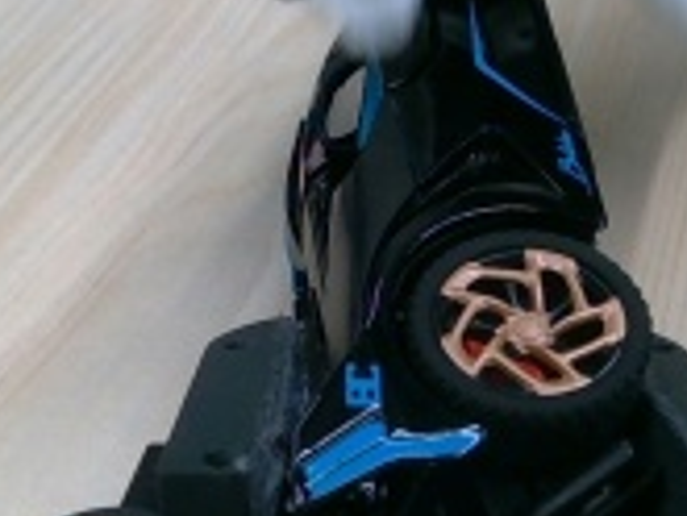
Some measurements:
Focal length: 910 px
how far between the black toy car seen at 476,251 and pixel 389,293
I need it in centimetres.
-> 0.8 centimetres
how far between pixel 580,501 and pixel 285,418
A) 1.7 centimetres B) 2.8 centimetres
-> B
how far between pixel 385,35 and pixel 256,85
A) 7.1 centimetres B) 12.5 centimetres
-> B
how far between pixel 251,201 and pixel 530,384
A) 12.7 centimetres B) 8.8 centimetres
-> A
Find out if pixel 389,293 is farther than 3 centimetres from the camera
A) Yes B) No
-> A
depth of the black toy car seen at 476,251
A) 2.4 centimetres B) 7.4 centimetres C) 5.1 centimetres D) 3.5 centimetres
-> B
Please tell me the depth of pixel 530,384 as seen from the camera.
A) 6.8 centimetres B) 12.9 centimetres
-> A
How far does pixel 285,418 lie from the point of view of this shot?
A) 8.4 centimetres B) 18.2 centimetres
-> A
